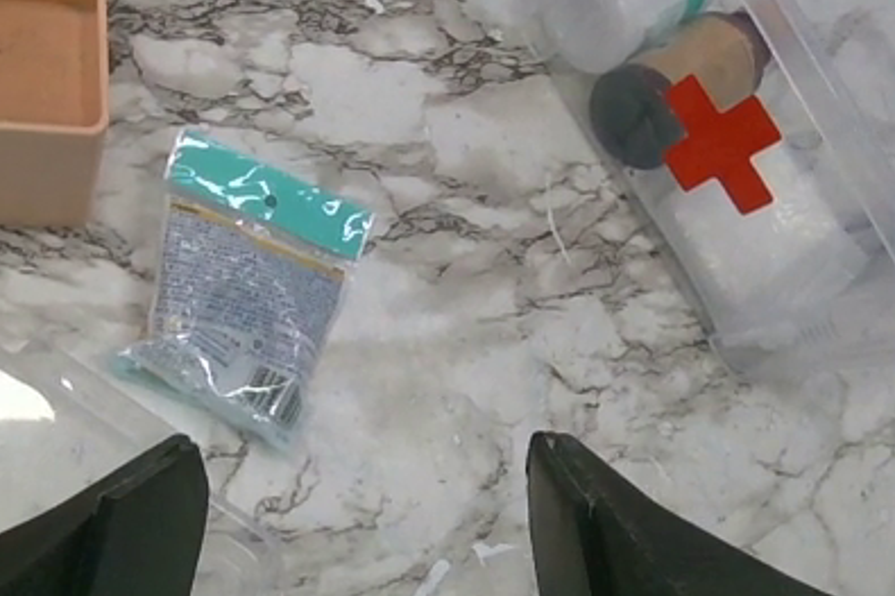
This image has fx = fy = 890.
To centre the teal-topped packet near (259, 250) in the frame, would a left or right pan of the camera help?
left
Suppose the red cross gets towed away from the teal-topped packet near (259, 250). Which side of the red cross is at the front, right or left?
right
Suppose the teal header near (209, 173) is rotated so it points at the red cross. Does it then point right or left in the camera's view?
right
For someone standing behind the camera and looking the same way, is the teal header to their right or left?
left
